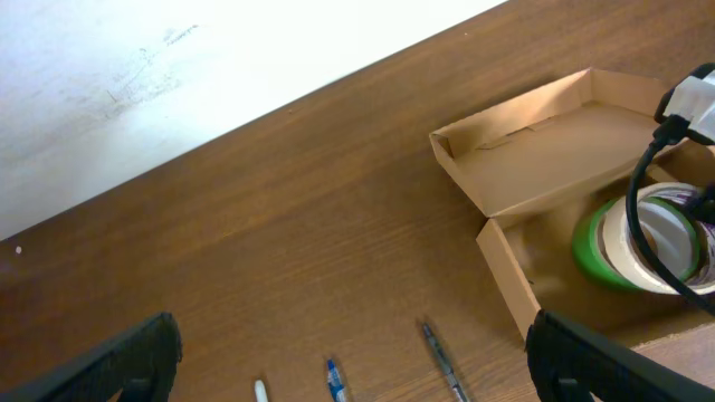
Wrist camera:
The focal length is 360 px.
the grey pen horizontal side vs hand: Right
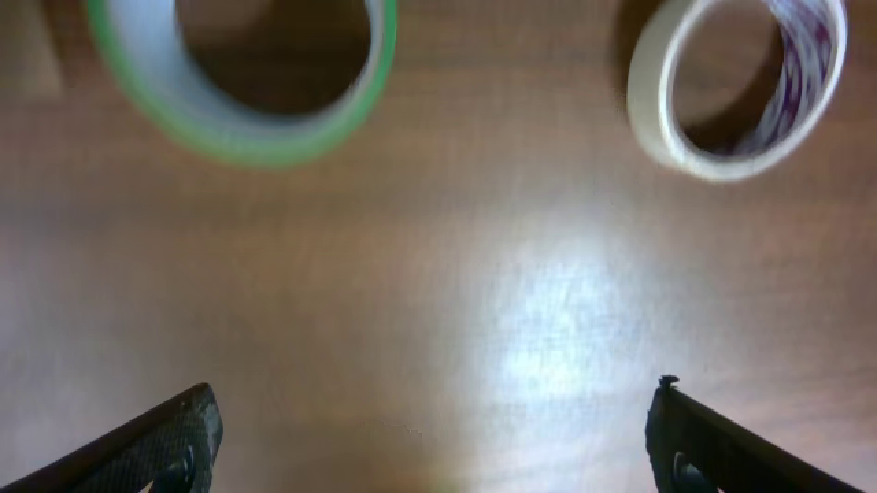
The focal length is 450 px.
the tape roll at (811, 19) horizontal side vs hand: Right
